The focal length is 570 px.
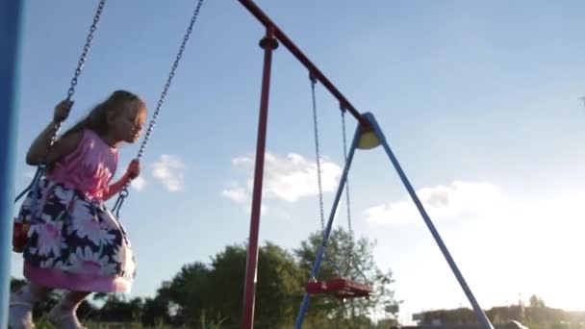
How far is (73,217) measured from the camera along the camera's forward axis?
220 centimetres

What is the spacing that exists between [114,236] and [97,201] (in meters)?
0.22

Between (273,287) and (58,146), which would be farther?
(273,287)

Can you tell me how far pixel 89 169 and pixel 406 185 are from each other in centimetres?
346

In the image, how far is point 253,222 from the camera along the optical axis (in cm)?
353

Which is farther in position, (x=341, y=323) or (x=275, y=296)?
(x=275, y=296)

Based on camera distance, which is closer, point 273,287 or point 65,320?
point 65,320

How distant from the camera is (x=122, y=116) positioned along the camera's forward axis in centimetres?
251

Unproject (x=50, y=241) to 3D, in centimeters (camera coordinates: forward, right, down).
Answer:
(210, -90, 29)

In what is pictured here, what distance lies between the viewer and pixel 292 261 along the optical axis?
2506 centimetres

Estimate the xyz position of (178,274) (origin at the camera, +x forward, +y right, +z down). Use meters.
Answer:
(39.56, -7.97, 7.70)

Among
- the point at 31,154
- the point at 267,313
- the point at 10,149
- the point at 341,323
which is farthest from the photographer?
the point at 267,313

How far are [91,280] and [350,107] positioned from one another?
3.79 meters

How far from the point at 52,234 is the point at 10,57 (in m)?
0.83

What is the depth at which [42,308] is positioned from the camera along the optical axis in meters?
5.61

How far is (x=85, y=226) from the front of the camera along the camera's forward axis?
220 cm

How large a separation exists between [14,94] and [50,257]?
0.79m

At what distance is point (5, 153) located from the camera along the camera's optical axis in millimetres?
1443

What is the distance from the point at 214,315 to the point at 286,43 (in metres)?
20.4

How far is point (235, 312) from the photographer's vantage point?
24156mm

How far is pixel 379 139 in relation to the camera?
5.59 m

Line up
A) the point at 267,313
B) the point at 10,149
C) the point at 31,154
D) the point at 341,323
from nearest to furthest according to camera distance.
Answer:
the point at 10,149 → the point at 31,154 → the point at 341,323 → the point at 267,313

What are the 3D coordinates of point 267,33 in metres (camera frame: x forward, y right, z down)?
(4.05, -0.18, -0.94)
